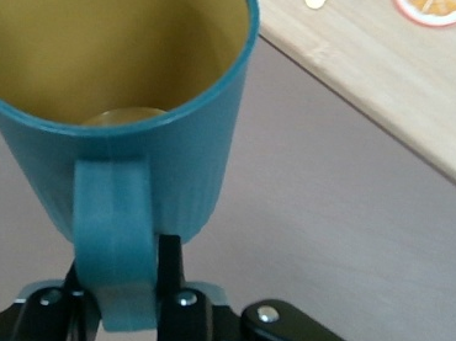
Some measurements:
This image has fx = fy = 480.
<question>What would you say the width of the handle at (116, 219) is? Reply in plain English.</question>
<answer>Around 0.7 inches across.</answer>
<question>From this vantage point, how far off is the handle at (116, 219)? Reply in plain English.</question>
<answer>I'd say 4.2 inches.</answer>
